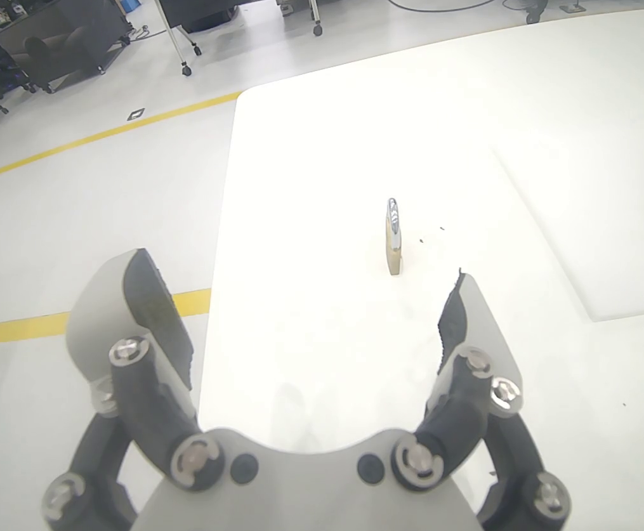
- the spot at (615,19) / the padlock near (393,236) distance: 54 centimetres.
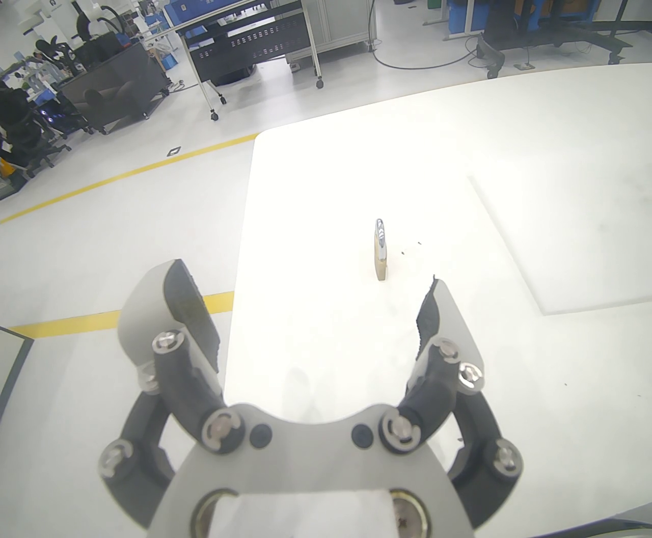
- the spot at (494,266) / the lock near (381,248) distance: 12 centimetres.
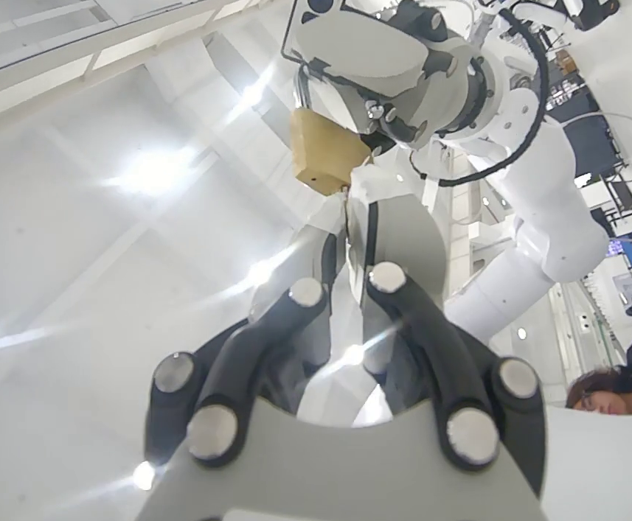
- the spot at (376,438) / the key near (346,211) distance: 8 centimetres.
